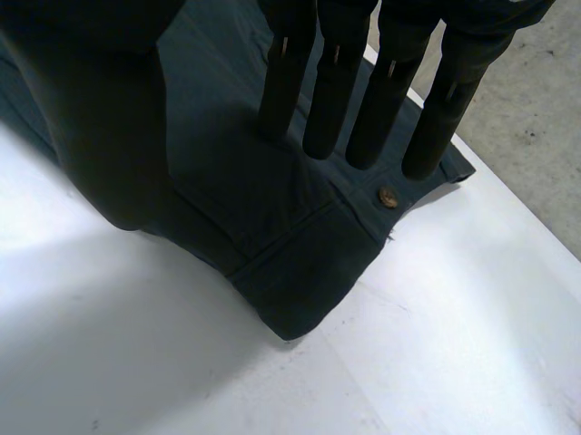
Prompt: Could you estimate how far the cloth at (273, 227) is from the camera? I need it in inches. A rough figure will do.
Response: Approx. 7 inches.

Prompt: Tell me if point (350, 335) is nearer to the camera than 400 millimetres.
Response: Yep.

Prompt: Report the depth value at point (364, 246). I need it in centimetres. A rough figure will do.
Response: Approx. 22 centimetres.

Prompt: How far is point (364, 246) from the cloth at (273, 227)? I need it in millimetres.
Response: Approx. 64 millimetres.

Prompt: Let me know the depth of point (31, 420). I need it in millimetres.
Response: Approx. 101 millimetres.

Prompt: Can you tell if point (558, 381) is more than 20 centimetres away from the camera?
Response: Yep.

